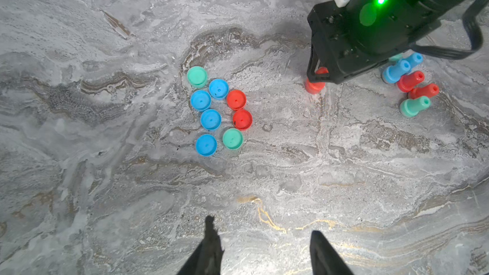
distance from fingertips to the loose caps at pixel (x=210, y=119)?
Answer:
18.5 cm
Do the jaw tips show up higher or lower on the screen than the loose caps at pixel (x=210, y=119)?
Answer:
lower
